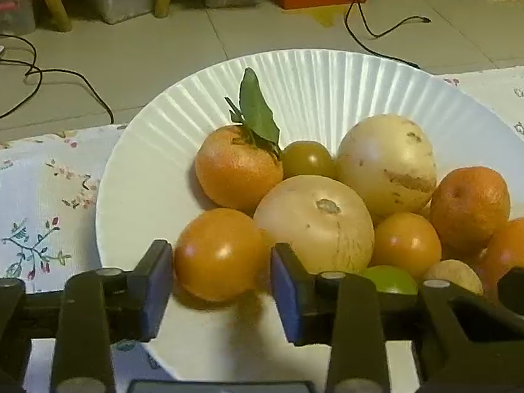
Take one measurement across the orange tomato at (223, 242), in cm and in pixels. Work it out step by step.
True size ≈ 3.3 cm
Opposite edges: (214, 303), (229, 208)
Size in pixels = sqrt((229 - 214)^2 + (303 - 208)^2) = 96 px
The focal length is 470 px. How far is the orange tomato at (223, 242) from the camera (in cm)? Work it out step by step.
Distance from the camera = focal length * true size / size in pixels = 470 * 3.3 / 96 = 16.2 cm
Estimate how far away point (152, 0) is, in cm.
103.8
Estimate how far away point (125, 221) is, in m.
0.181
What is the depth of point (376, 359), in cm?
6.7
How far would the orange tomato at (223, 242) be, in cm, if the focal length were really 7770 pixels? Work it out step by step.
Distance from the camera = focal length * true size / size in pixels = 7770 * 3.3 / 96 = 267.1 cm
